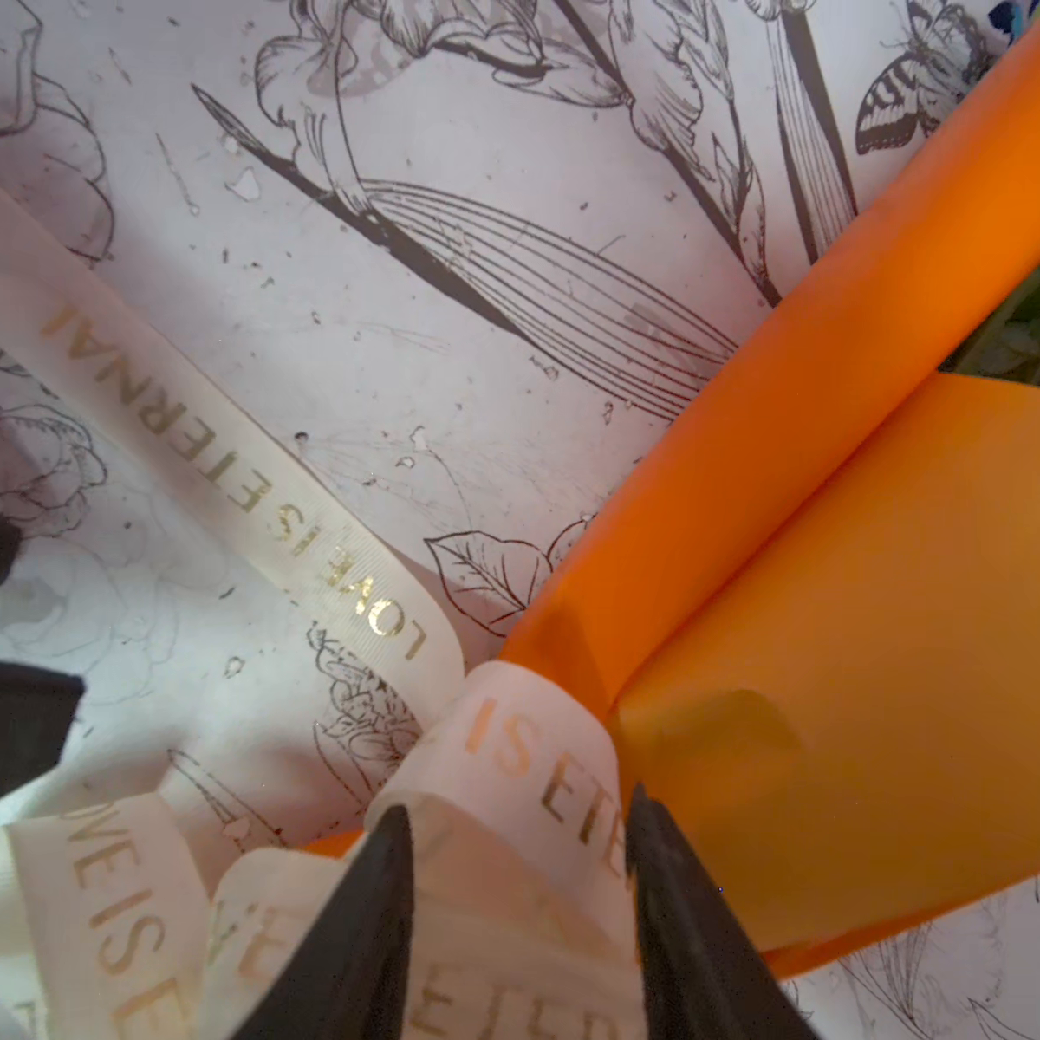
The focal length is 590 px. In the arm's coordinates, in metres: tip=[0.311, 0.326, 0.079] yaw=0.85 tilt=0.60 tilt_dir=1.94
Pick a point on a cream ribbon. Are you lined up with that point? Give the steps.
Cream ribbon: pixel (211, 451)
Going straight down, the gripper lands at: (515, 840)
Error right in the picture ≈ -0.056 m
Error up in the picture ≈ 0.065 m
Picture right, in the arm's axes = (cos(yaw), sin(yaw)) = (cos(0.85), sin(0.85)) = (0.660, 0.751)
Picture up, in the arm's axes = (-sin(yaw), cos(yaw)) = (-0.751, 0.660)
Move = error right · picture right + error up · picture up = -0.056 · (0.660, 0.751) + 0.065 · (-0.751, 0.660) = (-0.086, 0.001) m
Target = tip + move = (0.311, 0.326) + (-0.086, 0.001) = (0.225, 0.327) m
Distance to move = √((-0.086)² + 0.001²) = 0.086 m
Lined up (within 0.02 m)? 0.086 ≥ 0.02, so no
